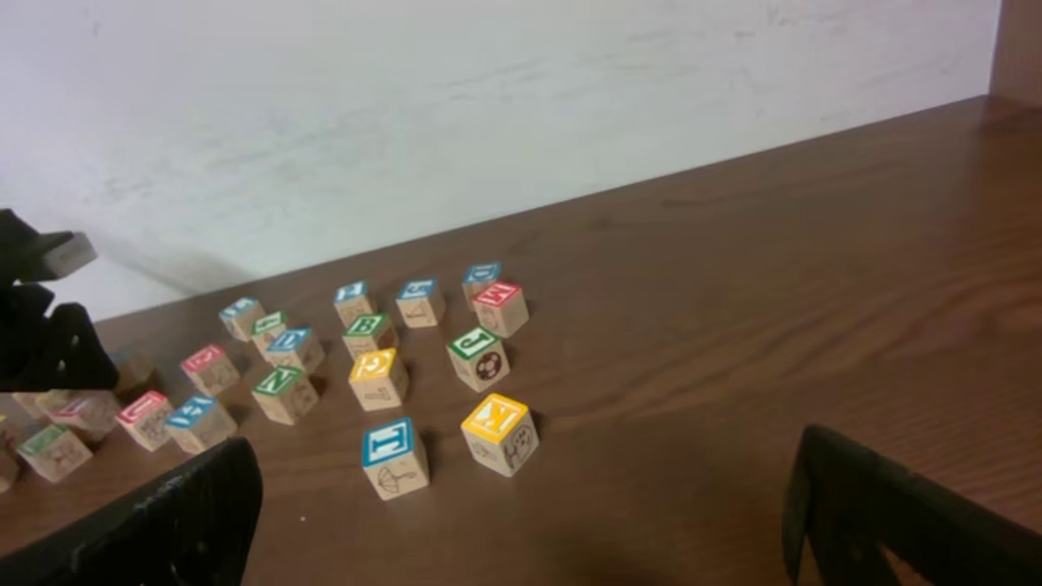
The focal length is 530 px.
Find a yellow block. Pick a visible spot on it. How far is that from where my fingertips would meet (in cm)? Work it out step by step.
Where the fingertips would meet: pixel (514, 484), depth ≈ 9.5 cm
Yellow block: pixel (497, 415), depth ≈ 30.1 cm
Ahead = object depth − fingertip depth = 30.1 − 9.5 = 20.6 cm
Right of the fingertips ≈ -1.0 cm
Down from the fingertips ≈ 3.6 cm
Total distance = √(ahead² + right² + down²) = √(20.6² + (-1.0)² + 3.6²) = 20.9 cm
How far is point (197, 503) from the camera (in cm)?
7.7
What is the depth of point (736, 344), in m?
0.35
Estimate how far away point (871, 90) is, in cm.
59.6
